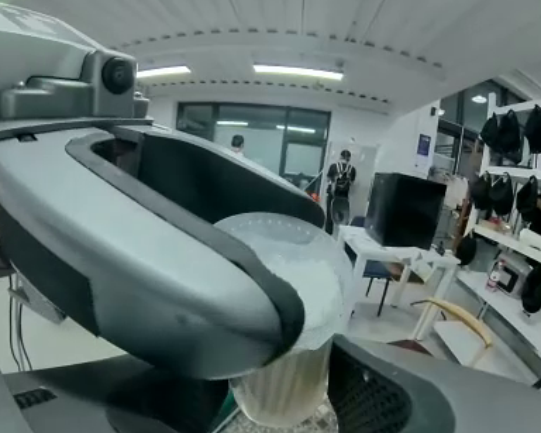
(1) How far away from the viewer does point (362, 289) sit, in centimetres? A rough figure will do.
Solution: roughly 208 centimetres
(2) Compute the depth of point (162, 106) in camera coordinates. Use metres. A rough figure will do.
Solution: roughly 4.32 metres
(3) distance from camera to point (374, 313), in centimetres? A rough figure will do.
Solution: roughly 170 centimetres
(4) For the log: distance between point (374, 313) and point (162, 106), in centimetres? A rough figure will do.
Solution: roughly 547 centimetres
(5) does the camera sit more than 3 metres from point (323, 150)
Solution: yes
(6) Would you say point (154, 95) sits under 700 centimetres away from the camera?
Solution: yes
